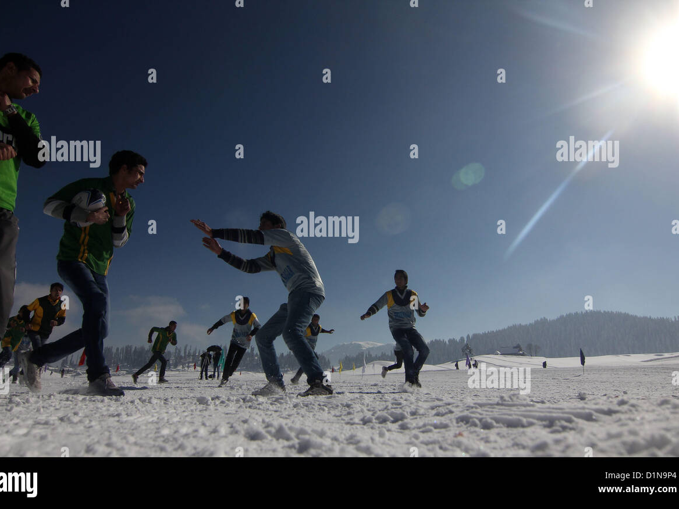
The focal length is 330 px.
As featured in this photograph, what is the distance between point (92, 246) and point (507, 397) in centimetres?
378

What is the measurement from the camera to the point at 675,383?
6086 mm

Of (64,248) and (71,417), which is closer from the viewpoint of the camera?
(71,417)

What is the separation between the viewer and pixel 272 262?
4.24 m

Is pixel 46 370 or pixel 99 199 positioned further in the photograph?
pixel 46 370

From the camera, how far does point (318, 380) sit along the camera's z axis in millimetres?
3313

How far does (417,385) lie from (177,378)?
13.1 meters

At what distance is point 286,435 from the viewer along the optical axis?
1.41 metres

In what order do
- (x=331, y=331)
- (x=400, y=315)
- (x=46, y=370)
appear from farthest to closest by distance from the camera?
1. (x=46, y=370)
2. (x=331, y=331)
3. (x=400, y=315)

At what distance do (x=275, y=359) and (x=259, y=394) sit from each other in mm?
829

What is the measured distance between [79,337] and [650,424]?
413 centimetres

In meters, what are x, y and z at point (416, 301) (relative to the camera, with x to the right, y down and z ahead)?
(1.46, 0.90, 6.26)

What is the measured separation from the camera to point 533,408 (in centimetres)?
173

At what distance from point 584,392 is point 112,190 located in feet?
19.9

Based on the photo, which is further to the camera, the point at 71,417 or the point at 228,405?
the point at 228,405

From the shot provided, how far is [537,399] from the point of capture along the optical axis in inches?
108

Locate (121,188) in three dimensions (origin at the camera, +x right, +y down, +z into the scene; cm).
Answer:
(-230, -69, 335)

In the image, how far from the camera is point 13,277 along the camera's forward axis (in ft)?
7.91

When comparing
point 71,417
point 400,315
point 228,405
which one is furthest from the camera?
point 400,315

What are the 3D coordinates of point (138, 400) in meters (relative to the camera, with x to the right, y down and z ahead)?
(-1.64, 1.19, 2.60)

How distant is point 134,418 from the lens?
66.1 inches

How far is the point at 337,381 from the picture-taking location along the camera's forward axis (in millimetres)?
12252

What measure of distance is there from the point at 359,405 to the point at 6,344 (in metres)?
11.5
